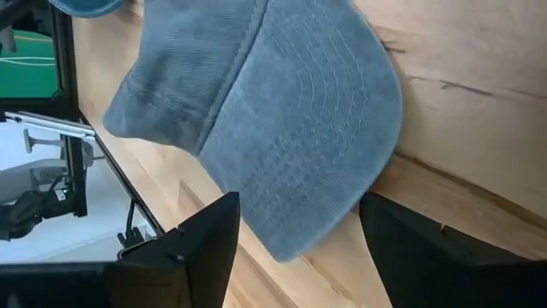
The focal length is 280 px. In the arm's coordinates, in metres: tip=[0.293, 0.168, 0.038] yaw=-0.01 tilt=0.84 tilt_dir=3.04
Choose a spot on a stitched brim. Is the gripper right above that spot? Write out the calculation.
Stitched brim: at (326, 80)
Going straight down, the gripper lands at: (365, 175)
Offset right in the image: about -0.016 m
Offset up in the image: about 0.045 m
Image right, in the arm's axes = (cos(yaw), sin(yaw)) = (cos(-0.01), sin(-0.01)) = (1.000, -0.010)
Image up, in the arm's axes = (-sin(yaw), cos(yaw)) = (0.010, 1.000)
Move = offset right * image right + offset up * image up = -0.016 * (1.000, -0.010) + 0.045 * (0.010, 1.000) = (-0.016, 0.045) m
New position = tip + move = (0.293, 0.168) + (-0.016, 0.045) = (0.277, 0.213) m
Distance to move = sqrt((-0.016)^2 + 0.045^2) = 0.048 m
Lined up (within 0.02 m)? 0.048 >= 0.02, so no
